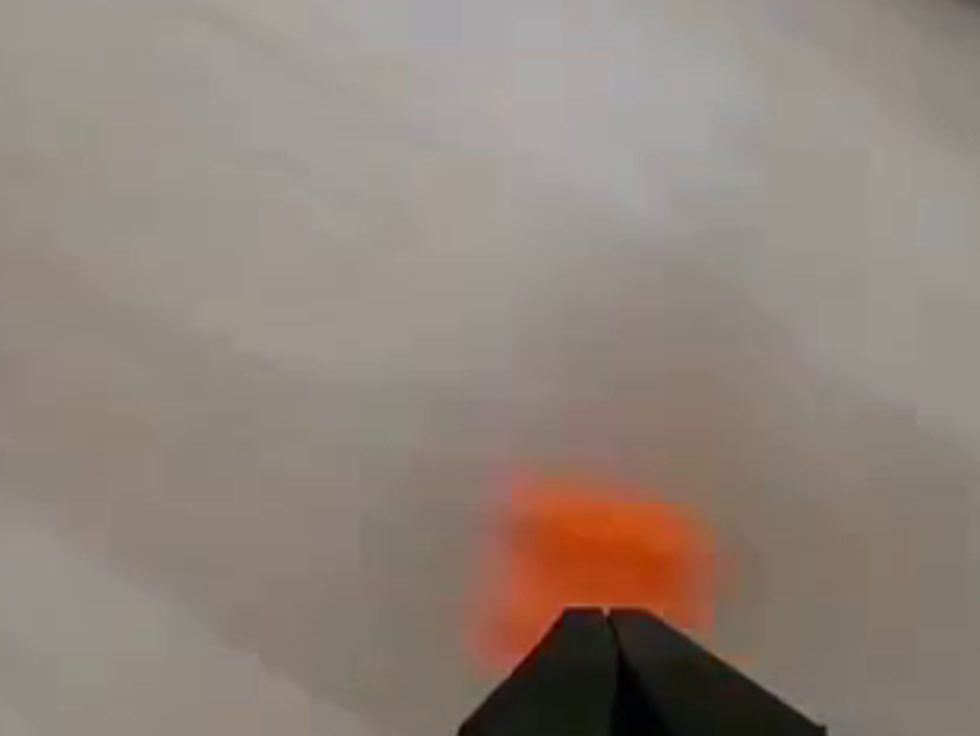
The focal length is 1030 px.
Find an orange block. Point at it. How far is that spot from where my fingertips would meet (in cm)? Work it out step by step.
Where the fingertips would meet: pixel (620, 647), depth ≈ 10.9 cm
Orange block: pixel (599, 544), depth ≈ 17.6 cm
Ahead = object depth - fingertip depth = 17.6 - 10.9 = 6.7 cm
Right of the fingertips ≈ 0.3 cm
Down from the fingertips ≈ -0.6 cm
Straight-line distance = sqrt(ahead^2 + right^2 + down^2) = sqrt(6.7^2 + 0.3^2 + (-0.6)^2) = 6.7 cm
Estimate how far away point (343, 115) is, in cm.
17.1
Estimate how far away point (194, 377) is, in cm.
17.9
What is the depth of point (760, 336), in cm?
17.0
